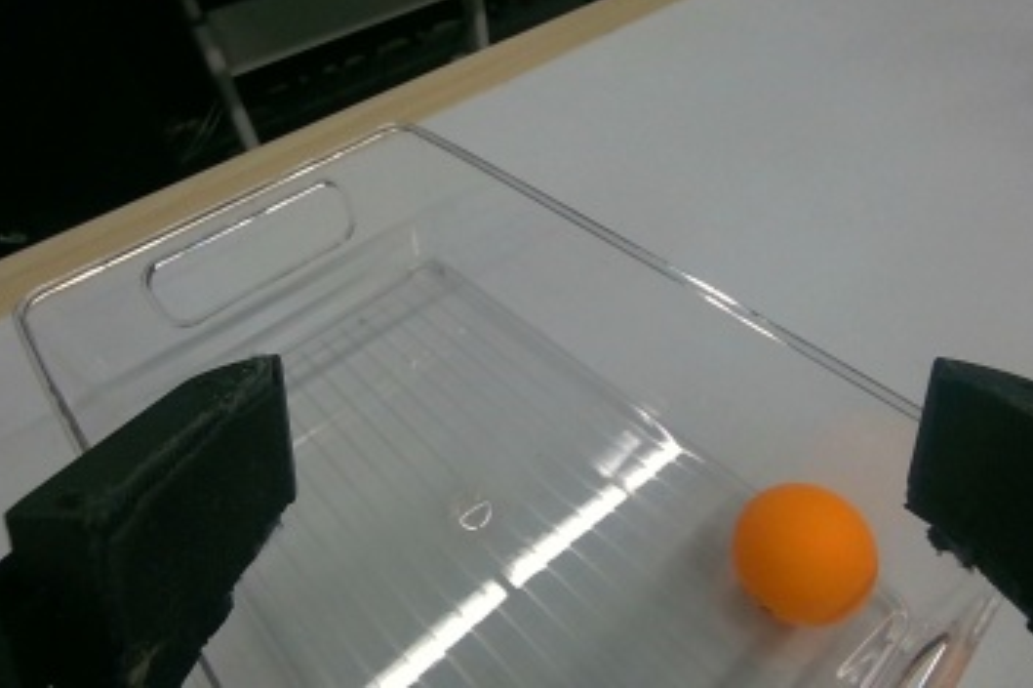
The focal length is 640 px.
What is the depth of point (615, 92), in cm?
44.6
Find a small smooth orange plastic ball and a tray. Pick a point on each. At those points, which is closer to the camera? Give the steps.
Small smooth orange plastic ball: pixel (806, 543), depth ≈ 17.8 cm
Tray: pixel (551, 402), depth ≈ 26.4 cm
Depths: 17.8 < 26.4
Closer to the camera: small smooth orange plastic ball
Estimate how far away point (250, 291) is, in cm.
32.5
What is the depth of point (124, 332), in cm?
31.1
